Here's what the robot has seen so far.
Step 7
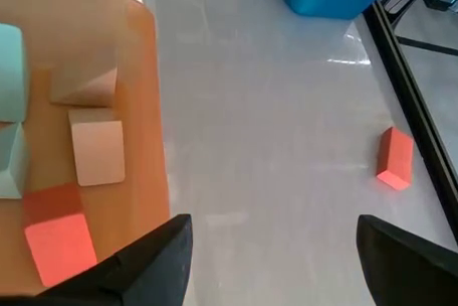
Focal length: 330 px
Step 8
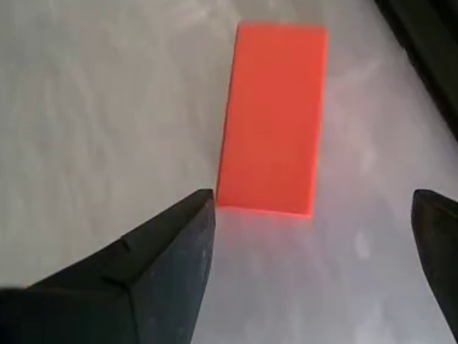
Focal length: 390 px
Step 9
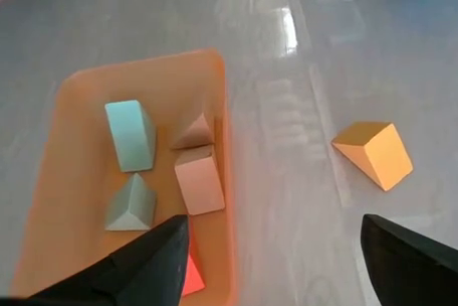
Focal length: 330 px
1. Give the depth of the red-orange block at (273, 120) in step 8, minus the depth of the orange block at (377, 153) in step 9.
-115 mm
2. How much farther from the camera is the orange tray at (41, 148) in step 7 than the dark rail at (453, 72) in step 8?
90 mm
